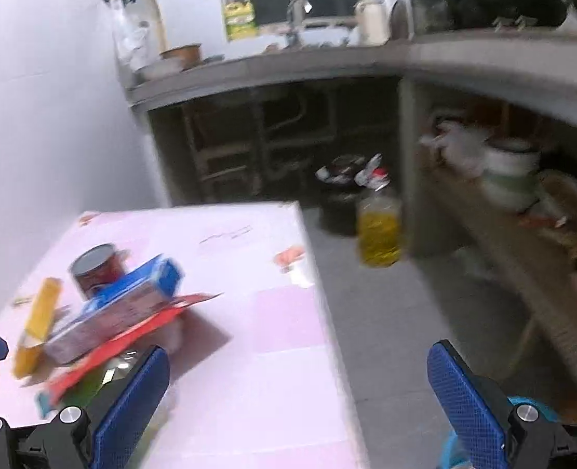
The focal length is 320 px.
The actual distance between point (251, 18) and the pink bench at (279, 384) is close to 1778 millimetres.
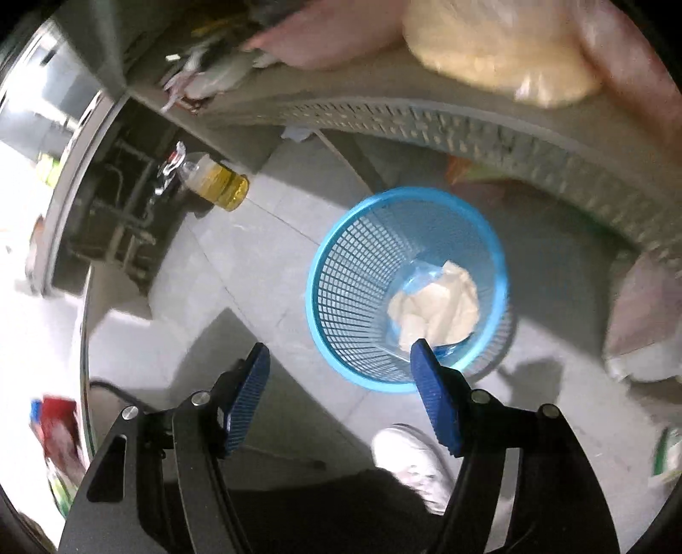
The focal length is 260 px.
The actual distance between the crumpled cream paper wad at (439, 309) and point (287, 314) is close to 405 millimetres.
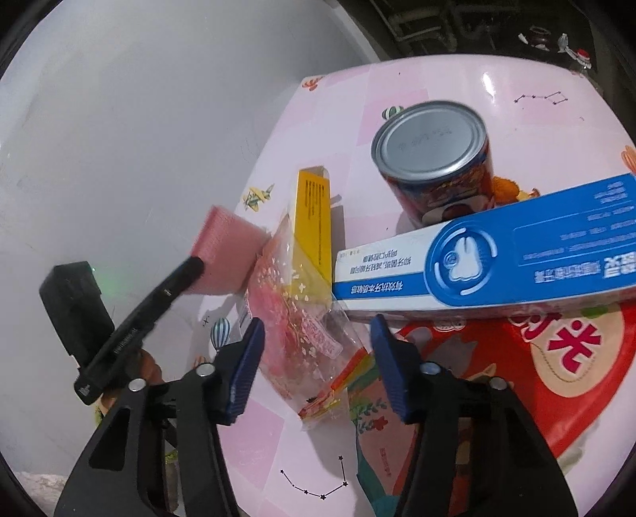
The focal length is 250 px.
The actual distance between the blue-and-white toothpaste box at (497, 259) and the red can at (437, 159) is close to 51 millimetres.
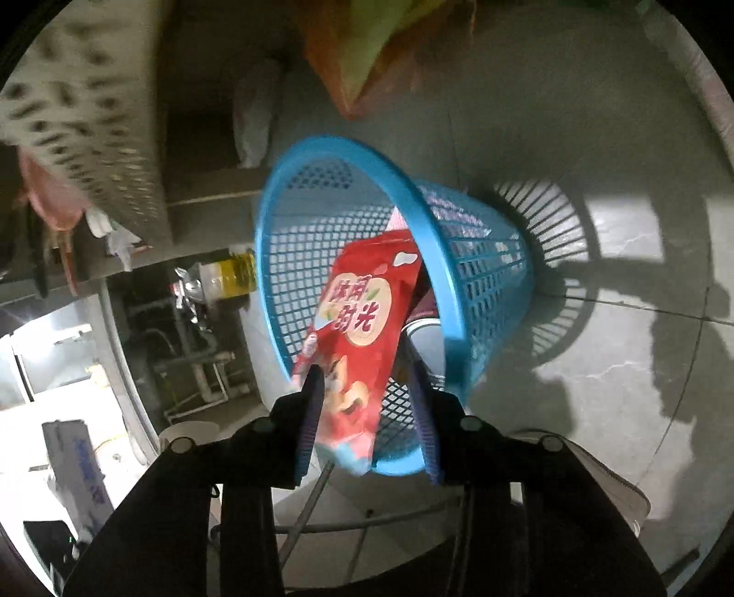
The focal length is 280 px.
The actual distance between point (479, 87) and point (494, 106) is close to 28 millimetres.
